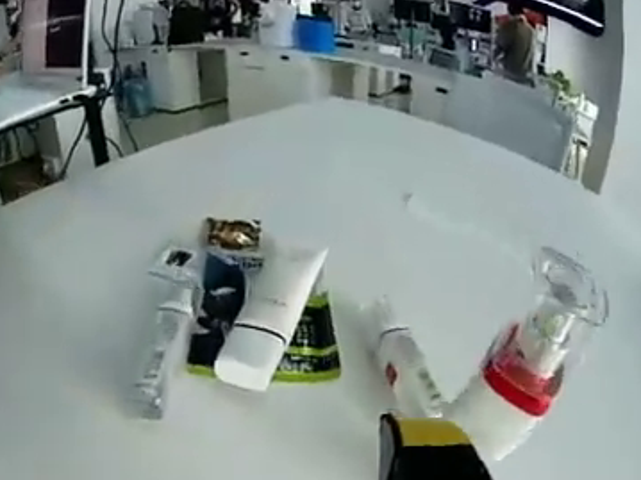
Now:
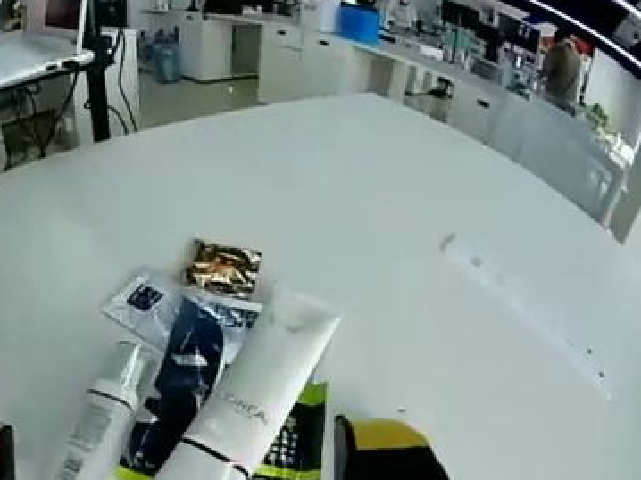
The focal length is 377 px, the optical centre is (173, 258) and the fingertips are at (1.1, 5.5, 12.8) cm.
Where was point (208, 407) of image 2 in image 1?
[244, 308]
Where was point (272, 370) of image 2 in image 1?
[284, 280]
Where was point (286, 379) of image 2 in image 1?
[296, 285]
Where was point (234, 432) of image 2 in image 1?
[267, 315]
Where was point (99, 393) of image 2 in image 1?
[164, 309]
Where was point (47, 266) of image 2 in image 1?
[92, 251]
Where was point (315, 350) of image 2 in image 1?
[313, 268]
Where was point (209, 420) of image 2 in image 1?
[248, 312]
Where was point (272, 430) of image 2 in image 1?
[293, 315]
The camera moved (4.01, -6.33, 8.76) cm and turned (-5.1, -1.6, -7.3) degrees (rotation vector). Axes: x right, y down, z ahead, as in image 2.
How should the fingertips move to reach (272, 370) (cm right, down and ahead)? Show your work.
Match in image 1: (284, 280)
Lens distortion: small
With the camera's turn undone = (284, 280) rotated by (5.1, 1.6, 7.3) degrees = (294, 261)
Parallax in y = 261 - 370 = -109 px
Pixels from centre = 261 - 258 = 3 px
Depth = (focal length * move down - pixels from centre * move ahead) / parallax = (377 * (-6.33) - 3 * 8.76) / (-109) = (-2386.41 - 26.28) / (-109) = -2412.69 / (-109) = 22.1 cm
Right of the camera ≈ 6.1 cm
Down from the camera ≈ 7.0 cm
From the fingertips = (right, down, depth) - fingertips = (6.1, 7.0, 22.1) - (1.1, 5.5, 12.8) = (5.0, 1.5, 9.3) cm
Between the fingers? no
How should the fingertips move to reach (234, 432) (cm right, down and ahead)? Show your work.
Match in image 1: (267, 315)
Lens distortion: too large to triangulate
Depth by eye ≈ 17.7 cm
Right of the camera ≈ 3.1 cm
Down from the camera ≈ 8.9 cm
From the fingertips = (right, down, depth) - fingertips = (3.1, 8.9, 17.7) - (1.1, 5.5, 12.8) = (2.0, 3.4, 4.9) cm
Between the fingers? no
